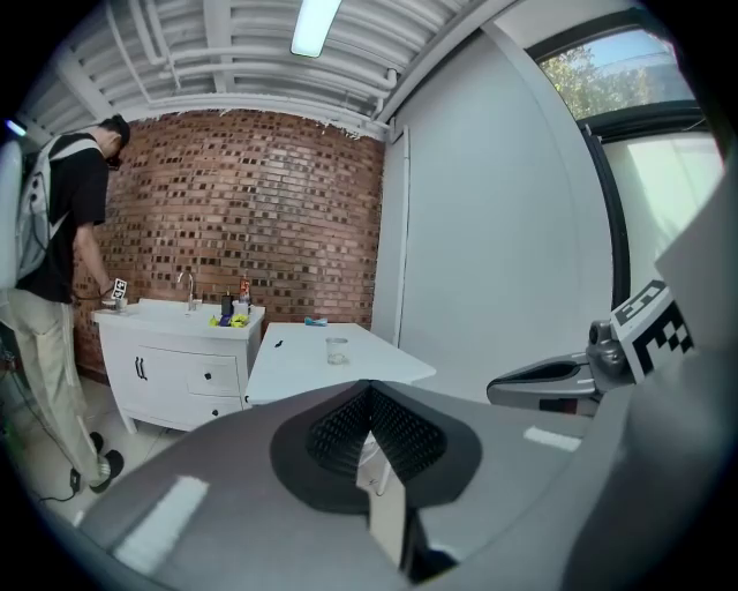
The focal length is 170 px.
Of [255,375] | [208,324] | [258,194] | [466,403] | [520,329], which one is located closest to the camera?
[466,403]

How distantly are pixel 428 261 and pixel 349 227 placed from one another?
2.384 ft

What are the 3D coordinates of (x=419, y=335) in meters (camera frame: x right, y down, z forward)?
(0.279, 0.227, 0.933)

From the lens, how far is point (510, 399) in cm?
12.3

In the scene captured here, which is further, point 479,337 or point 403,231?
point 403,231

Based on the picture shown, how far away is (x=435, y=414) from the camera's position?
6.4 cm

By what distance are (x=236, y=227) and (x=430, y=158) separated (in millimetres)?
1352

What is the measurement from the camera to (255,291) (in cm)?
108.2

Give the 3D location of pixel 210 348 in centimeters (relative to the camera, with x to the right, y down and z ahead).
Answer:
(-72.1, 24.4, 61.2)

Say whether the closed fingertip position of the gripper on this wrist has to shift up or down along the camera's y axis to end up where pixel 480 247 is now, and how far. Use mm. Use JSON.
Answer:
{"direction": "up", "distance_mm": 246}

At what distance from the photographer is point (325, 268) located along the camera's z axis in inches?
50.26

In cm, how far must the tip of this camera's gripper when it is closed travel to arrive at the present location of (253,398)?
39.0

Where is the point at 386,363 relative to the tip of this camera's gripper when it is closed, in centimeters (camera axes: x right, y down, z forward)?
(5.9, 20.1, 50.9)

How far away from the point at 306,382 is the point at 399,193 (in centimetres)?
130.0

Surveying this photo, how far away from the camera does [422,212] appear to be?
95.3 cm

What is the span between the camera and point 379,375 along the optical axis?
51.4cm

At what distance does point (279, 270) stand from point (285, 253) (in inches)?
5.10

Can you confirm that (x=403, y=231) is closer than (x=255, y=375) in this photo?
No

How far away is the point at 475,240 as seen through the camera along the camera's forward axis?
0.649m

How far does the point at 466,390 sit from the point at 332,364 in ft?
1.880

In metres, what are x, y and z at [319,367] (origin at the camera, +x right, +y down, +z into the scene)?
(-0.159, 0.238, 0.530)

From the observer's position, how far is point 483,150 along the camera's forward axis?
0.563m

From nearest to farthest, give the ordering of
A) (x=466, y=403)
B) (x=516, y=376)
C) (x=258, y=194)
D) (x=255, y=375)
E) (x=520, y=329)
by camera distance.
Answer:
(x=466, y=403) < (x=516, y=376) < (x=255, y=375) < (x=520, y=329) < (x=258, y=194)

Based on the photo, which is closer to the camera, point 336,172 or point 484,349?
point 484,349

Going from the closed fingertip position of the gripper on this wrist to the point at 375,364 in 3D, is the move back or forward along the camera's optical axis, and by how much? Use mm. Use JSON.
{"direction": "forward", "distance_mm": 489}

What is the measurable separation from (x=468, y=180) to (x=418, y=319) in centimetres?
75.3

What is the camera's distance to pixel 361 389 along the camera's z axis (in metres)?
0.099
